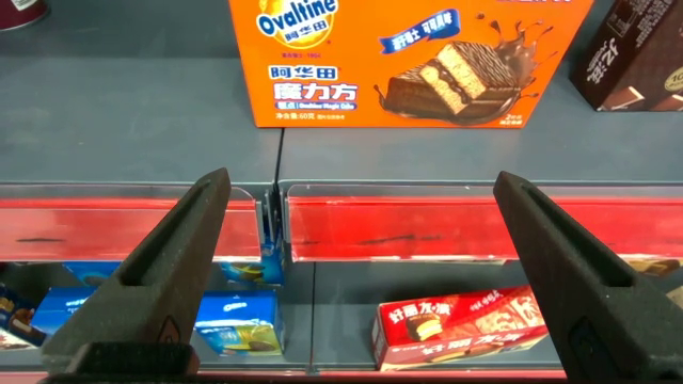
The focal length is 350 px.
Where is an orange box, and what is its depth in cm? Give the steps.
Pixel: (411, 59)
Opposite edges: (242, 64), (559, 64)
Size in the image = 559 - 242 = 317 px
Actual size: about 17.7 cm
Depth = focal length * actual size / size in the image = 350 * 17.7 / 317 = 19.5 cm
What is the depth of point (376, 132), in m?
0.225
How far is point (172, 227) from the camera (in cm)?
9.1
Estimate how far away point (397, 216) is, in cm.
19.8
